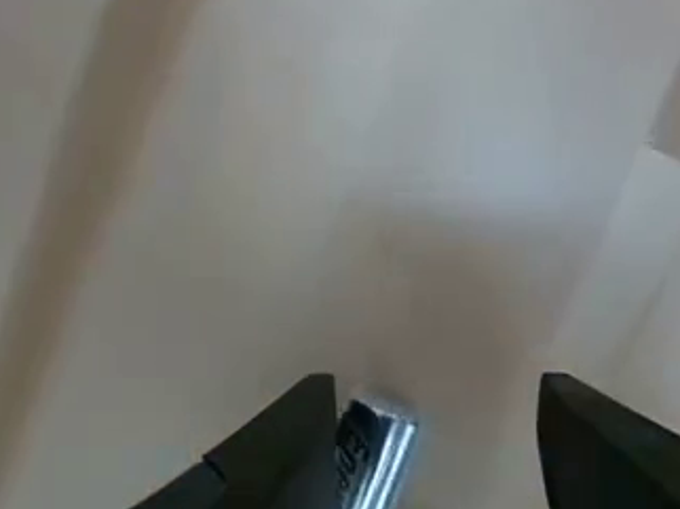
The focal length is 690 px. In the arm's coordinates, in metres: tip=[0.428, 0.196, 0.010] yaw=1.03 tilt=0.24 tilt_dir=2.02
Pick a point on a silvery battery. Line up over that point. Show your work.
Silvery battery: pixel (364, 493)
Where the gripper would land: (427, 393)
Offset right in the picture ≈ -0.012 m
Offset up in the picture ≈ -0.015 m
Picture right, in the arm's axes = (cos(yaw), sin(yaw)) = (cos(1.03), sin(1.03)) = (0.515, 0.857)
Picture up, in the arm's axes = (-sin(yaw), cos(yaw)) = (-0.857, 0.515)
Move = offset right × picture right + offset up × picture up = -0.012 × (0.515, 0.857) + (-0.015) × (-0.857, 0.515) = (0.007, -0.018) m
Goal = tip + move = (0.428, 0.196) + (0.007, -0.018) = (0.435, 0.178) m
Length of the move = √(0.007² + (-0.018)²) = 0.019 m
Lined up already (within 0.02 m)? 0.019 < 0.02, so yes
